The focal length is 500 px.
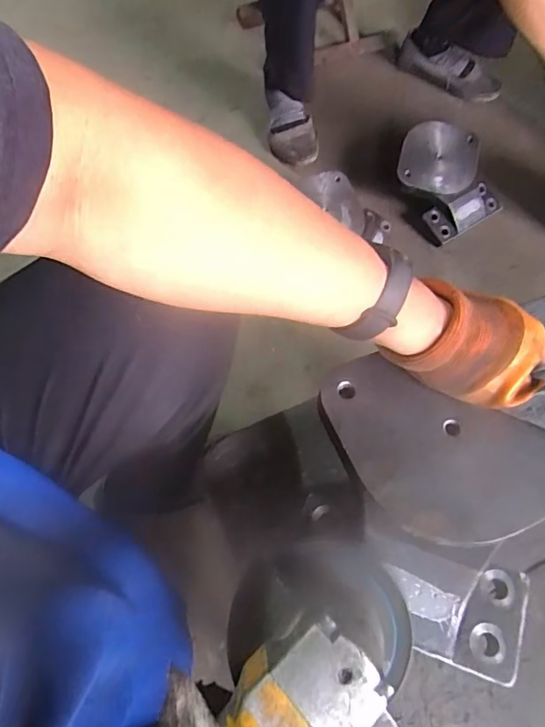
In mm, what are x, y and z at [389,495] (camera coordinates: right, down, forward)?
(71, 80, 300)

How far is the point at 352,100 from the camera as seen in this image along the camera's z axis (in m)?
1.107

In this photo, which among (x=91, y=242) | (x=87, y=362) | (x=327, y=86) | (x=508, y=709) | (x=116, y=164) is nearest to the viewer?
(x=116, y=164)

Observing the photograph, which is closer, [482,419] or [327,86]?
[482,419]

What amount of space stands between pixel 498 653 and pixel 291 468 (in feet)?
0.575

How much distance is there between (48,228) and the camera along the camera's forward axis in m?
0.205

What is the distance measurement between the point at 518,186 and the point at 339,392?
0.832 m

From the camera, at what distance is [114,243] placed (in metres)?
0.218

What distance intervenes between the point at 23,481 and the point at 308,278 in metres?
0.221

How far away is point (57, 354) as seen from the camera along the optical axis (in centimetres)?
27.5

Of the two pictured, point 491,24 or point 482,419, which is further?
point 491,24

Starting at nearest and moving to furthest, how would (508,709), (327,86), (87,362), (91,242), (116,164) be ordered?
(116,164) < (91,242) < (87,362) < (508,709) < (327,86)

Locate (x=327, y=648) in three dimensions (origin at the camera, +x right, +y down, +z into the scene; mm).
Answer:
(23, 122, 212)

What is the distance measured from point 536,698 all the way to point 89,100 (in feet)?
1.380

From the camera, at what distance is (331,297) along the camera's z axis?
261 mm

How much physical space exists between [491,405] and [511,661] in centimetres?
15.0

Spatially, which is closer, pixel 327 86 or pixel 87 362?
pixel 87 362

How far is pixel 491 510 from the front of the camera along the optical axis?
0.973ft

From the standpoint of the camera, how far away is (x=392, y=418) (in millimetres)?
325

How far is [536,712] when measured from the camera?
31.9cm

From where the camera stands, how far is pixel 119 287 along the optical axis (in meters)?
0.251

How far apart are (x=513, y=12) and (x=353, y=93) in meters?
0.513

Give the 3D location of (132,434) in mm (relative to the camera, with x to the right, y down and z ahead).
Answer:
(-95, 48, 338)
